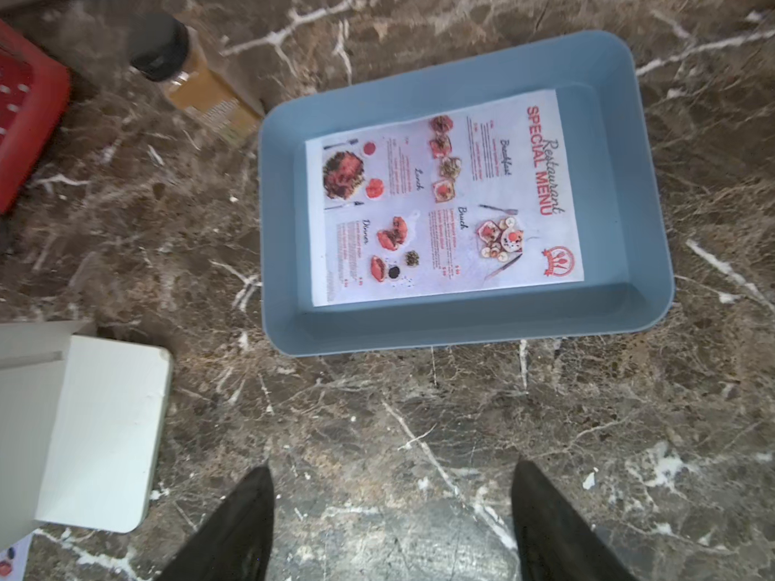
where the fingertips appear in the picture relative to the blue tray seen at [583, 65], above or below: below
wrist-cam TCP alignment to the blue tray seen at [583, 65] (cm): right by 13.3; up by 9.3
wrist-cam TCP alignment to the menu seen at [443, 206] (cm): right by 3.8; up by 0.1
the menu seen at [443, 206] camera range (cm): 29.2
